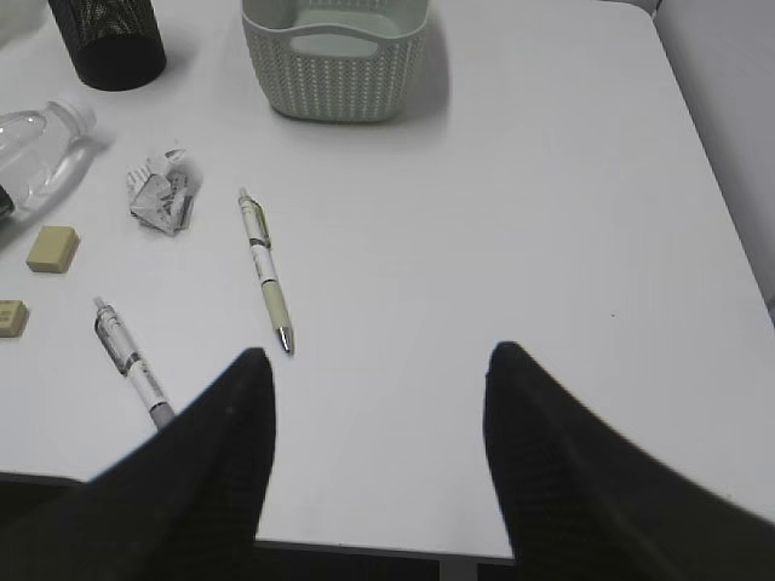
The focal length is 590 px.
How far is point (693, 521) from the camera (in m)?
0.065
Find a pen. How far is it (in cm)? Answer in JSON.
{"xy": [254, 218], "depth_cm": 43.4}
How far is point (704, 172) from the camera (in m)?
0.504
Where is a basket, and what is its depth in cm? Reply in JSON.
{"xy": [337, 61], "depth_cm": 44.8}
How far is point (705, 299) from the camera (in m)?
0.425
